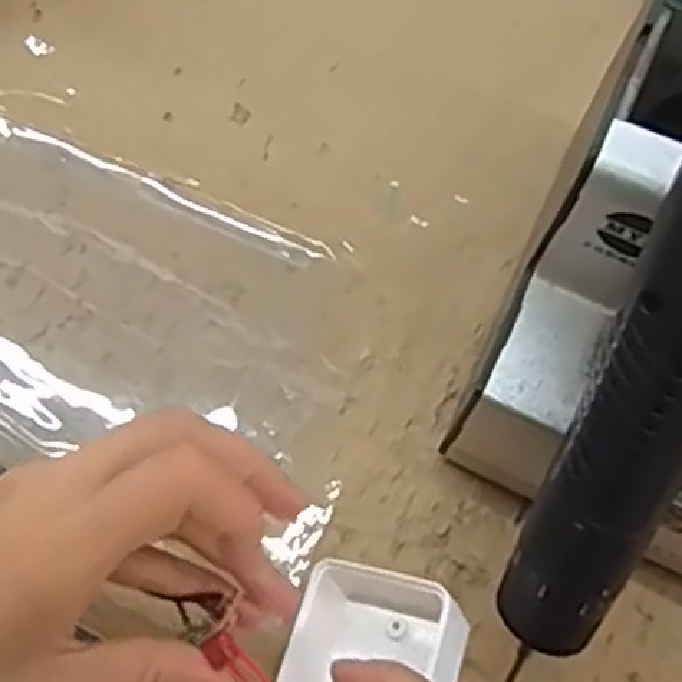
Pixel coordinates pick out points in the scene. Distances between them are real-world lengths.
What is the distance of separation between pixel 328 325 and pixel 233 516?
0.165 m

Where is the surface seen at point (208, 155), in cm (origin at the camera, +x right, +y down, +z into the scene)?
(-6.6, -9.2, 45.0)

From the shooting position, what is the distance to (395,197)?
449 millimetres

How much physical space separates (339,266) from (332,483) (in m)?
0.101

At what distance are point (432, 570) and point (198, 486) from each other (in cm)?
15.1

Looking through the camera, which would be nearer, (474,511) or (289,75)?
(474,511)

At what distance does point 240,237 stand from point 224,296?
0.032 meters

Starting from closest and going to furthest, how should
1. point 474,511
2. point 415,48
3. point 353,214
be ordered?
point 474,511
point 353,214
point 415,48

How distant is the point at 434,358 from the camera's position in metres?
0.414

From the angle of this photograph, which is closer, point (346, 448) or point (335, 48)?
point (346, 448)

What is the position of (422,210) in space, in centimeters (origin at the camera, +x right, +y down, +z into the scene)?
(3.9, -6.4, 44.8)

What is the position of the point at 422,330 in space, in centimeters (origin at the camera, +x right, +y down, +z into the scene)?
(3.6, -0.5, 42.0)

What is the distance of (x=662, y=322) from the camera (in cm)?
25.5

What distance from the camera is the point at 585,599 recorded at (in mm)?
315

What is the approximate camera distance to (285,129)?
457 mm

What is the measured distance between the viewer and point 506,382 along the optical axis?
32.9 centimetres

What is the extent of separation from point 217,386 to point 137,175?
0.386 feet

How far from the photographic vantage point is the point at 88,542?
0.831 ft

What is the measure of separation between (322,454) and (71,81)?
23.6 cm

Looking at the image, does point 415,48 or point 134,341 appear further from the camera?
point 415,48

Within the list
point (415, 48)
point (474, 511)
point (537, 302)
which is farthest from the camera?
point (415, 48)

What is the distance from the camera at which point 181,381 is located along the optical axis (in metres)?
0.401

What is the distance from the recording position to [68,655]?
0.280 m
